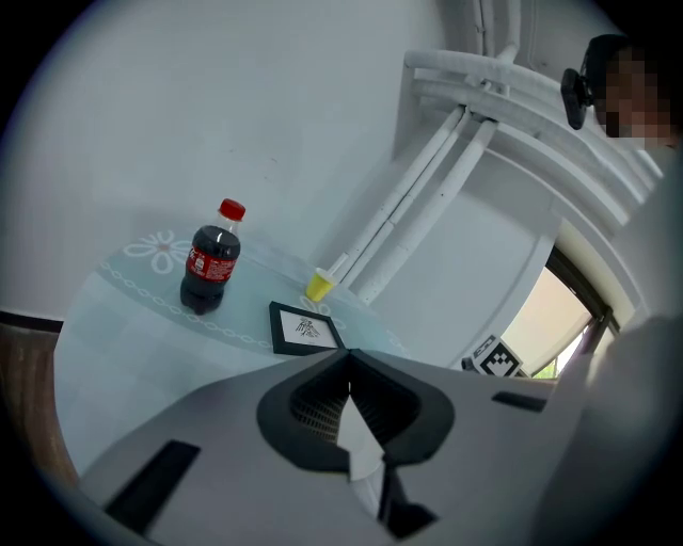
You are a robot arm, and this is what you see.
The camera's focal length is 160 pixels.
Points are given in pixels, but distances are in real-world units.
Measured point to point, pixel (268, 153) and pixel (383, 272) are 68.2 cm apart.
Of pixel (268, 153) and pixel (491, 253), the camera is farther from pixel (491, 253).
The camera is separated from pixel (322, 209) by 85.9 cm.
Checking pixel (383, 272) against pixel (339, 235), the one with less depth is pixel (383, 272).
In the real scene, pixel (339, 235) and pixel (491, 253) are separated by 88.2 cm, point to point.
